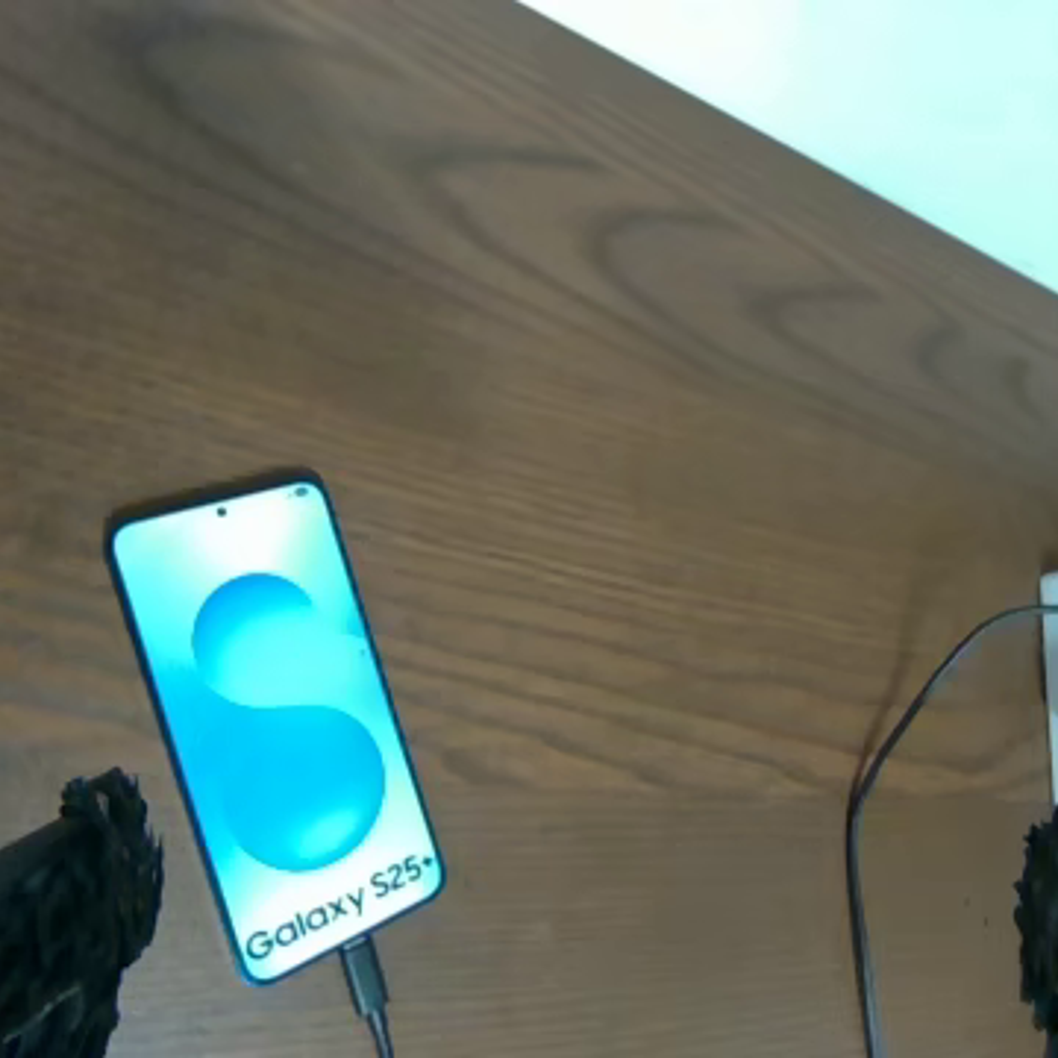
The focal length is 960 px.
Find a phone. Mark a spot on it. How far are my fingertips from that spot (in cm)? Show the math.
Where the fingertips would meet: at (580, 868), depth ≈ 9.5 cm
Phone: at (251, 636), depth ≈ 31.9 cm
Ahead = object depth - fingertip depth = 31.9 - 9.5 = 22.4 cm
Right of the fingertips ≈ -11.2 cm
Down from the fingertips ≈ 0.2 cm
Straight-line distance = sqrt(ahead^2 + right^2 + down^2) = sqrt(22.4^2 + (-11.2)^2 + 0.2^2) = 25.0 cm
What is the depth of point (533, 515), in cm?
39.9
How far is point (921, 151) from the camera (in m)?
0.531
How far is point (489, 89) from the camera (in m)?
0.420
